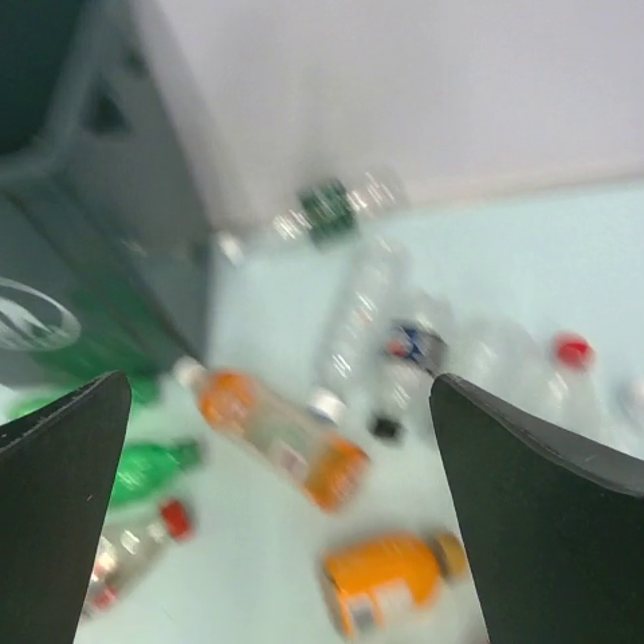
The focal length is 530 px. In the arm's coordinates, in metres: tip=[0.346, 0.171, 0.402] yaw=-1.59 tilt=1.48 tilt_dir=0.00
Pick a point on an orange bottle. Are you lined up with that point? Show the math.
Orange bottle: pixel (322, 463)
Where the gripper would land if it went straight down: (379, 566)
Offset right in the picture: about -0.041 m
Offset up in the picture: about 0.085 m
Picture right, in the arm's axes = (cos(yaw), sin(yaw)) = (cos(-1.59), sin(-1.59)) = (-0.019, -1.000)
Picture up, in the arm's axes = (-sin(yaw), cos(yaw)) = (1.000, -0.019)
Move = offset right * picture right + offset up * picture up = -0.041 * (-0.019, -1.000) + 0.085 * (1.000, -0.019) = (0.086, 0.039) m
Target = tip + move = (0.346, 0.171) + (0.086, 0.039) = (0.432, 0.210) m
Distance to move = sqrt(0.086^2 + 0.039^2) = 0.094 m
Lined up (within 0.02 m)? 0.094 >= 0.02, so no
